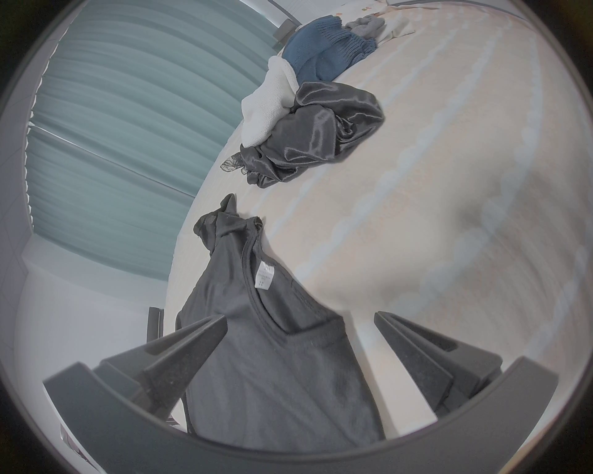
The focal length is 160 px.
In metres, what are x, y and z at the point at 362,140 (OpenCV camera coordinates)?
(0.065, -0.096, 0.136)

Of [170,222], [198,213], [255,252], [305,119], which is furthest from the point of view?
[170,222]

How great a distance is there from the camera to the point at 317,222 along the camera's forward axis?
14.9cm

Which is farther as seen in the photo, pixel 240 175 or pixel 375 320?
pixel 240 175

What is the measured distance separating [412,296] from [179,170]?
68.47 inches

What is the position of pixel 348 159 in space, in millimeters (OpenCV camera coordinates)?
(52, -77, 145)

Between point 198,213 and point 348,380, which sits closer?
point 348,380

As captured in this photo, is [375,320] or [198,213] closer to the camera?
[375,320]

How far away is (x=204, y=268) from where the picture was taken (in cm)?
35.3

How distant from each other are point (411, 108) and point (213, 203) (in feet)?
1.79

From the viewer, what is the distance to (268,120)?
0.672 feet

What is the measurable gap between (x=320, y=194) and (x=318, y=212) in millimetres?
21

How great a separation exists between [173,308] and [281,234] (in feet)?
2.57

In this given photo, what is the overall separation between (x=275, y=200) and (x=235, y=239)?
0.08 meters

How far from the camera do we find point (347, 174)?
140mm

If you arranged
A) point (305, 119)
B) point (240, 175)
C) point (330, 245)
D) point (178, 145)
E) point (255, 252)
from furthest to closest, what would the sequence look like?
1. point (178, 145)
2. point (240, 175)
3. point (255, 252)
4. point (305, 119)
5. point (330, 245)

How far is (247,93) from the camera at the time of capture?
0.99m

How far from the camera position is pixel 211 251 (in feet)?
1.05

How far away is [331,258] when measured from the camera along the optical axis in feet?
0.42

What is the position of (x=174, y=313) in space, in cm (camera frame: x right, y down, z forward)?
(-54.7, 34.0, 56.7)

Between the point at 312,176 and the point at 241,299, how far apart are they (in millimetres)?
176

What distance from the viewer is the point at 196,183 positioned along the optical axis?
1.36 m

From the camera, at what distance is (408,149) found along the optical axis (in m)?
0.10
